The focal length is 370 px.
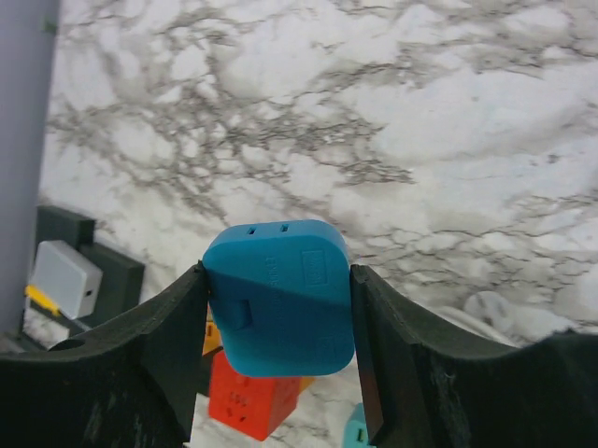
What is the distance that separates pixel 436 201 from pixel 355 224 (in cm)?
7.5

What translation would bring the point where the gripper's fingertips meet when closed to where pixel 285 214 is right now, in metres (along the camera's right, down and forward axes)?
(-0.011, -0.032, 0.229)

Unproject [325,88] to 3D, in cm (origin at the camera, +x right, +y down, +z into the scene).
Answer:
(2.3, -13.4, 35.3)

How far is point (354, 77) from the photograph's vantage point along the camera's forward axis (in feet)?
1.11

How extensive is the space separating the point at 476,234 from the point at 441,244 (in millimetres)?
28

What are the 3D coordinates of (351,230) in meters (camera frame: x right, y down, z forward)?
(0.047, 0.003, 0.347)

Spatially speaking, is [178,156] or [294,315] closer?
[294,315]

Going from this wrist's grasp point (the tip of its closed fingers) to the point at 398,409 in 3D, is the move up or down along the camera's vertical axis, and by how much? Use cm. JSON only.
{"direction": "down", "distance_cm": 1.9}

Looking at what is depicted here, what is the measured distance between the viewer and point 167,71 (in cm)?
44.1

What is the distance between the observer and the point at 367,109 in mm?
335

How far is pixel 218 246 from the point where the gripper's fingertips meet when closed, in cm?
3.1

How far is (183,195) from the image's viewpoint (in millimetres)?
437

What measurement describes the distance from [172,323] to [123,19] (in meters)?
0.52

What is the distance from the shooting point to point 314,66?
0.36m

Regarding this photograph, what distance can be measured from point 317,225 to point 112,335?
7.8 centimetres

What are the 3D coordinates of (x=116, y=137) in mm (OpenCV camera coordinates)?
(-248, -119, 486)

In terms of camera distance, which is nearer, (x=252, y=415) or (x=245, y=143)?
(x=252, y=415)

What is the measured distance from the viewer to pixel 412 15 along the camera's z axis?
314 mm

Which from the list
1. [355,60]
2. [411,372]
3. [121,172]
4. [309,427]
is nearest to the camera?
[411,372]

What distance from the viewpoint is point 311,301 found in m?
0.14

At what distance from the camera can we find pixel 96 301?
1.568 feet

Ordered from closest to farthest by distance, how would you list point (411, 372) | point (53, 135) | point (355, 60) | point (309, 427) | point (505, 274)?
point (411, 372) → point (505, 274) → point (355, 60) → point (309, 427) → point (53, 135)

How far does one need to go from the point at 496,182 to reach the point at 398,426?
0.871 ft

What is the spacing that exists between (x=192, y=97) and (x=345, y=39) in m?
0.19

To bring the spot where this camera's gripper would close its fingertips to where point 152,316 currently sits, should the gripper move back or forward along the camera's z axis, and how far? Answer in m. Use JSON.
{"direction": "back", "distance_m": 0.057}

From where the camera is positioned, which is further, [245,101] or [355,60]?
[245,101]

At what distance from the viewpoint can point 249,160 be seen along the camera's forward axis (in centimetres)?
39.4
